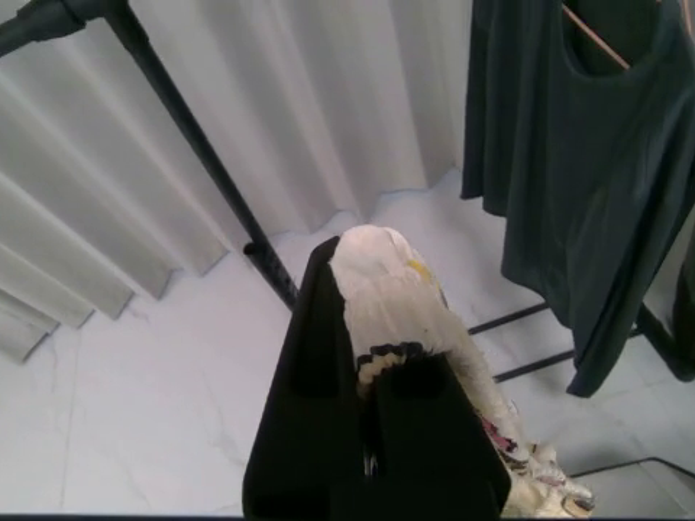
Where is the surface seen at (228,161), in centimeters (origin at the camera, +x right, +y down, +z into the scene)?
(-34.2, -28.3, 132.1)

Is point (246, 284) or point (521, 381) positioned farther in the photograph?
point (246, 284)

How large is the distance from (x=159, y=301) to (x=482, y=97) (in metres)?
1.27

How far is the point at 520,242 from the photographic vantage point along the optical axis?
836 millimetres

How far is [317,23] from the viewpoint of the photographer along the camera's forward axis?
1084 mm

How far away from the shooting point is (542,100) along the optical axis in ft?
2.09

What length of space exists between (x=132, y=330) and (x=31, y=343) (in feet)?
1.37

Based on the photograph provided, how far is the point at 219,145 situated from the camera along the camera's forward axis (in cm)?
126.3

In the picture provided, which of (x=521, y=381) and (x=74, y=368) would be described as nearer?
(x=521, y=381)

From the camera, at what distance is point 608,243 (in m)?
0.60

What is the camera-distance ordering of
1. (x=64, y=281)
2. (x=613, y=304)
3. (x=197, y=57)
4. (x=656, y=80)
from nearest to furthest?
(x=656, y=80), (x=613, y=304), (x=197, y=57), (x=64, y=281)

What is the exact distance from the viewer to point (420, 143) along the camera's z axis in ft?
4.63

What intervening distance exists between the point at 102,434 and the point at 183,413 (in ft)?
0.91

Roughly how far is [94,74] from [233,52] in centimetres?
31.2

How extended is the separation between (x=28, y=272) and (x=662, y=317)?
1.76m

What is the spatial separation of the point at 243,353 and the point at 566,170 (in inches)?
42.08

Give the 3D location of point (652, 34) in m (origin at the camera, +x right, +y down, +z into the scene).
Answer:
(0.282, -0.211, 0.463)

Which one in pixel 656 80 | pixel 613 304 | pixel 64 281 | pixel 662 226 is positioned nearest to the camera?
pixel 656 80

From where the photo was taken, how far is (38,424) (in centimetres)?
144.6

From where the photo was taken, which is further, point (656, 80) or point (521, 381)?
point (521, 381)

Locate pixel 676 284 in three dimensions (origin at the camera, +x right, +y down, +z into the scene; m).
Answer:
(0.750, 0.055, 1.144)

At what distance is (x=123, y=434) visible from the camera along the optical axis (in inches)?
53.57

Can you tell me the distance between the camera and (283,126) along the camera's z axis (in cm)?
127.2
